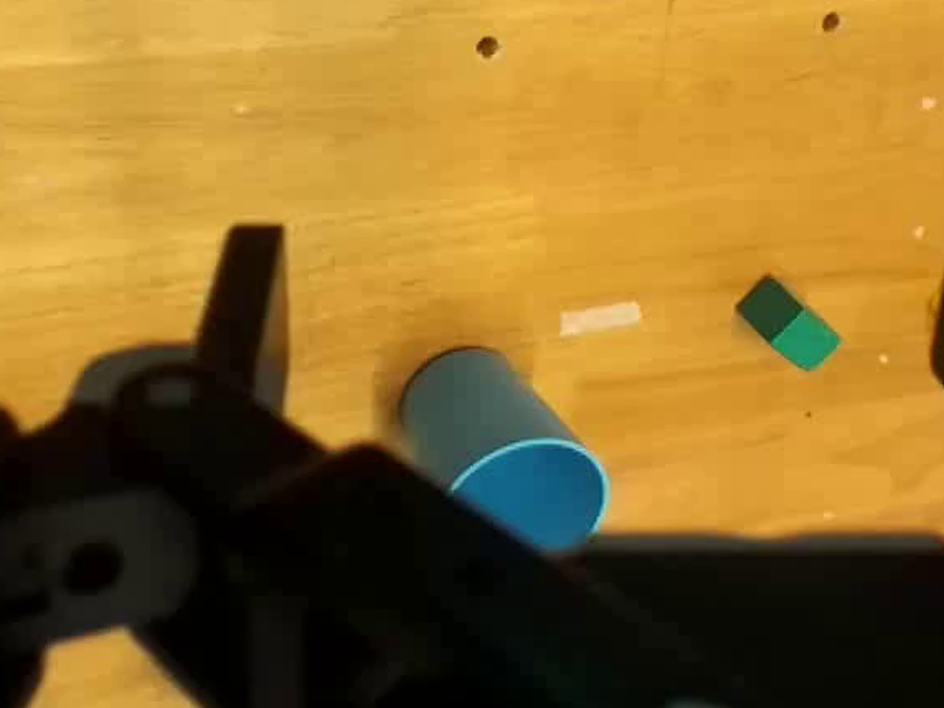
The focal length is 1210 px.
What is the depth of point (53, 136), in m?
0.457
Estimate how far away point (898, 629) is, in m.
0.088
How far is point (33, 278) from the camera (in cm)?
48.0
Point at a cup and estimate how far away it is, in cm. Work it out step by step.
Pixel: (476, 411)
Endpoints: (411, 373), (601, 519)
Size in pixels = √((601 − 411)² + (519 − 373)²) = 240 px
Physical size ≈ 10.4 cm
Distance = focal length × physical size ÷ size in pixels = 1210 × 10.4 ÷ 240 = 52.4 cm
